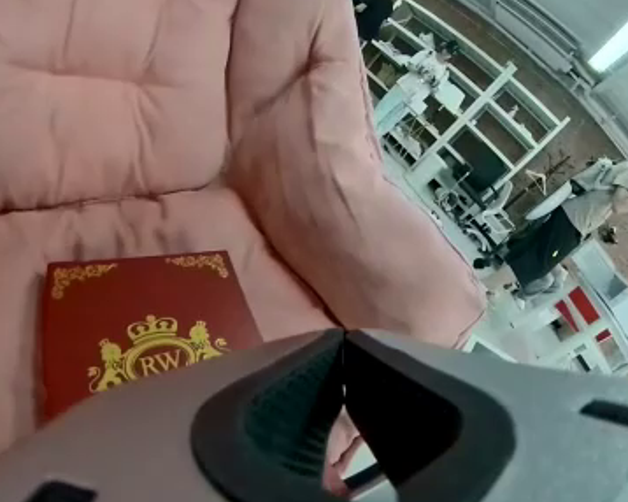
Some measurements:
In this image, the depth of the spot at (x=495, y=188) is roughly 293.6 cm.
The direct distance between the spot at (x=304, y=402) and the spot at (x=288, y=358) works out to 1.6 cm.
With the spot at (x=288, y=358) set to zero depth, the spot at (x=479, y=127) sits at 285.5 cm.
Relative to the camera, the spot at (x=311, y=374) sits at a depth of 8.9 cm.
